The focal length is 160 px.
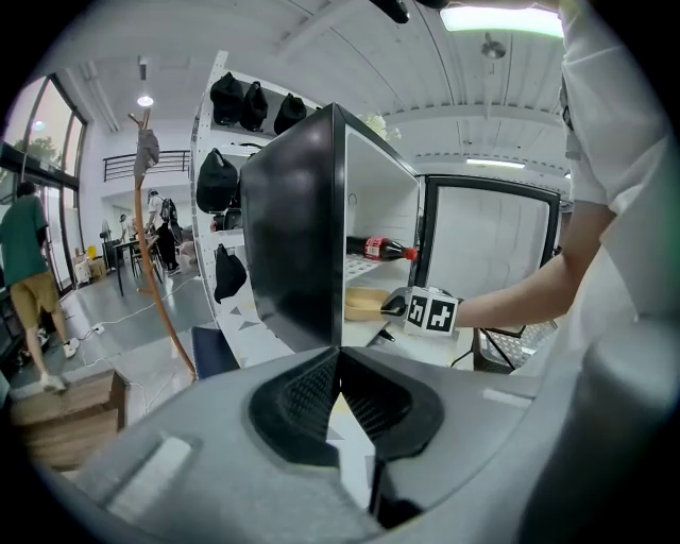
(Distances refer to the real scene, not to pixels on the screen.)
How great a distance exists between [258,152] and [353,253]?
0.355m

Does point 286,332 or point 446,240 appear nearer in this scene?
point 286,332

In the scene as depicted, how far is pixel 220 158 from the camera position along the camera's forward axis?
1.637ft

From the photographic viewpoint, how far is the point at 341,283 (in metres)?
0.231

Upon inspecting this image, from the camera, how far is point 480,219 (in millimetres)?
362

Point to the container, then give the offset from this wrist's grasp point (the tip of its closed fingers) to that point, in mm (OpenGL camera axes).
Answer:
(363, 302), offset (72, -54, -404)

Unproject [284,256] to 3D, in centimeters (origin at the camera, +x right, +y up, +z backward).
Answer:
(-10.2, 2.4, -28.7)

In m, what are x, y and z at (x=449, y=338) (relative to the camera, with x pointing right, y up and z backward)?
(0.356, -0.223, -0.434)

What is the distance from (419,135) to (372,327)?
3.741 meters

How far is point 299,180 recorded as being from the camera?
21.2 centimetres

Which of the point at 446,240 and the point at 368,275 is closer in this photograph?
the point at 446,240

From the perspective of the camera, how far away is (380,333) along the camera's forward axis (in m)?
0.453

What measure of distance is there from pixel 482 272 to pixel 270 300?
2.012ft

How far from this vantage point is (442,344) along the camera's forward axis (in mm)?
413

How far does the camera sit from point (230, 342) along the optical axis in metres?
0.436

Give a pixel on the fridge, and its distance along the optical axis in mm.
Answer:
[293,245], 258 mm

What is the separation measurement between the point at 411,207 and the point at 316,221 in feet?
1.302

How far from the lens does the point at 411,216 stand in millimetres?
483
